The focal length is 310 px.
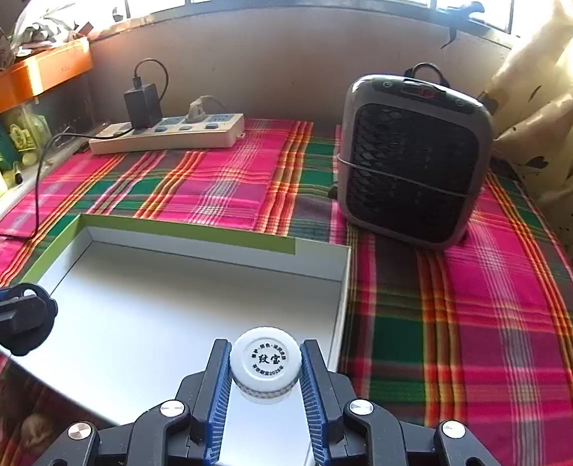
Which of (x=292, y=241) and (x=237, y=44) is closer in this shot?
(x=292, y=241)

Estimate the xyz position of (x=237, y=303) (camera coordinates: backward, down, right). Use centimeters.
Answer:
(-20.8, 4.9, -3.4)

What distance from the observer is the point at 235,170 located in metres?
0.356

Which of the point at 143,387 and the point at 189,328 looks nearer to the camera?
the point at 143,387

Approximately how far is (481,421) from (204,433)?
0.576ft

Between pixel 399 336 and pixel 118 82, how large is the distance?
2.187 feet

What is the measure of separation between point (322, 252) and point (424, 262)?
0.098m

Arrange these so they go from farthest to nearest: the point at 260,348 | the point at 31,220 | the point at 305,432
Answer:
the point at 31,220 > the point at 305,432 > the point at 260,348

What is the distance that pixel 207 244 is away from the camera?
0.229 m

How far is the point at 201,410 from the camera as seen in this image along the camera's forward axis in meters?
0.068

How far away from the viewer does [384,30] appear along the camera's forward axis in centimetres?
39.4

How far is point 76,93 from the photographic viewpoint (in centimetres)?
49.2

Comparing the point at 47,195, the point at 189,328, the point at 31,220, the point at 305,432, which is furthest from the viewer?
the point at 47,195

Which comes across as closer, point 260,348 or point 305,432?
point 260,348

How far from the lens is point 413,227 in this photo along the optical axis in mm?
236

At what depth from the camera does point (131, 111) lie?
407 mm

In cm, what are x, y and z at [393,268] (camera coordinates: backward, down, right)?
(-23.7, 2.7, 8.6)

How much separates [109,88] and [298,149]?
0.462 m

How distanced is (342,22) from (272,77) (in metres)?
0.155

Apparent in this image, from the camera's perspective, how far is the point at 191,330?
0.191m

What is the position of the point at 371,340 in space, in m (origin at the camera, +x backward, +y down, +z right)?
(-0.188, 0.069, 0.056)

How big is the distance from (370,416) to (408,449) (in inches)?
0.55

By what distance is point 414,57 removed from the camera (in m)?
0.405
